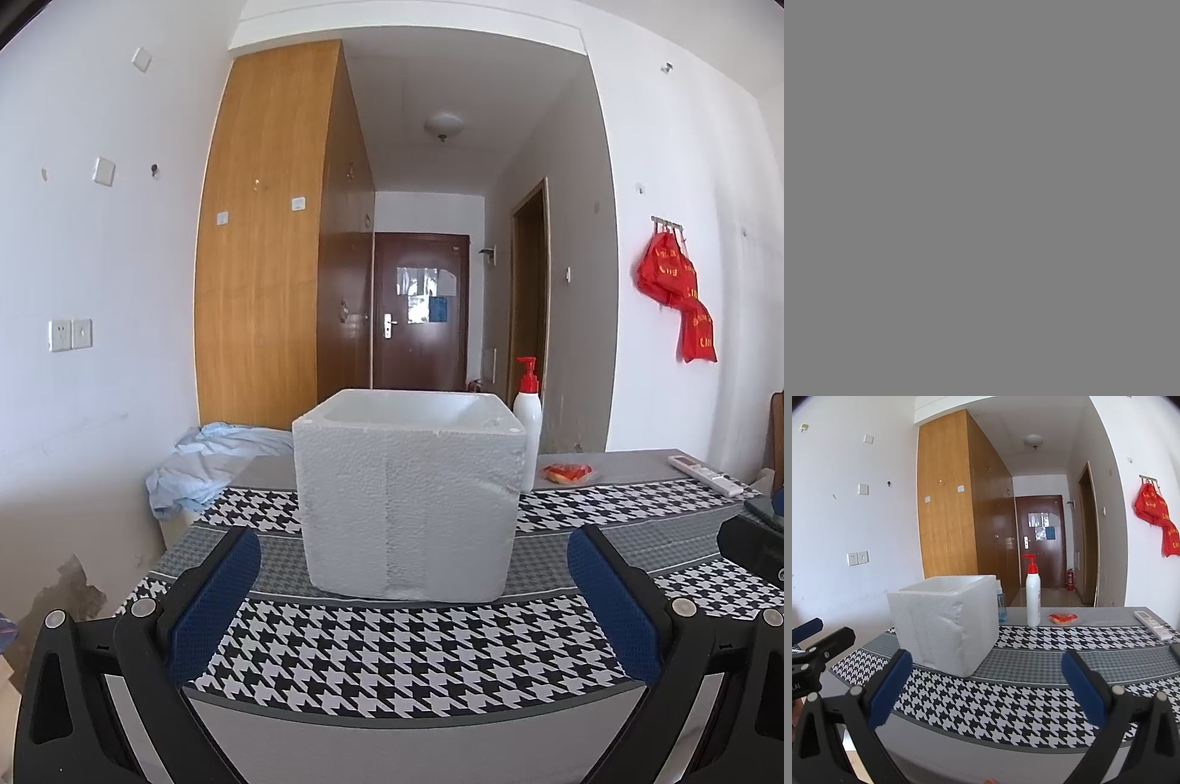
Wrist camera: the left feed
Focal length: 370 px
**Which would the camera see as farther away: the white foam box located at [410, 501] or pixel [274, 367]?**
Pixel [274, 367] is more distant.

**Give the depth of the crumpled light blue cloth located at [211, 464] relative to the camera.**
About 123 cm from the camera.

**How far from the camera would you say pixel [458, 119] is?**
214 cm, roughly.

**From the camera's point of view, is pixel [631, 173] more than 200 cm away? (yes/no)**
no

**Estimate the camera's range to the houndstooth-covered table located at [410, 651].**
Maybe 23 cm.

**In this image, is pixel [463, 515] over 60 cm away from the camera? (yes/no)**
no

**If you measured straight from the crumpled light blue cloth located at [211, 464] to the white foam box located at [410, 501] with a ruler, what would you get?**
Around 119 cm, point to point.

